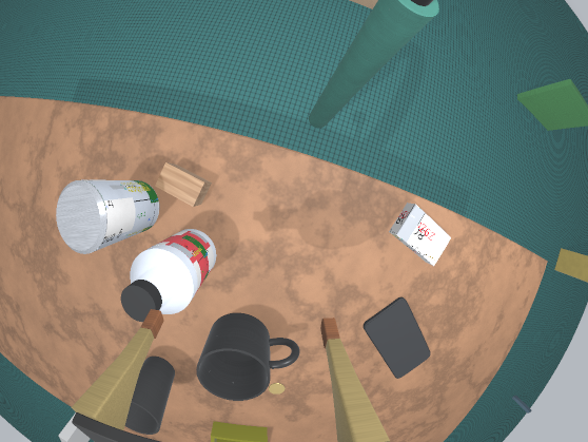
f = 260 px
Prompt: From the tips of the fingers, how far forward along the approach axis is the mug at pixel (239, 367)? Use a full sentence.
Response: The gripper's remaining advance to be level with the mug at pixel (239, 367) is 108 millimeters.

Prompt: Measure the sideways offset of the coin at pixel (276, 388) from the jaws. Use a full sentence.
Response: The side-to-side move that centers the gripper on the coin at pixel (276, 388) is 22 millimeters to the right.

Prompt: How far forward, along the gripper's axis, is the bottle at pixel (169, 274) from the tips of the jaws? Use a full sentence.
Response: The approach-axis offset between the TCP and the bottle at pixel (169, 274) is 56 millimeters.

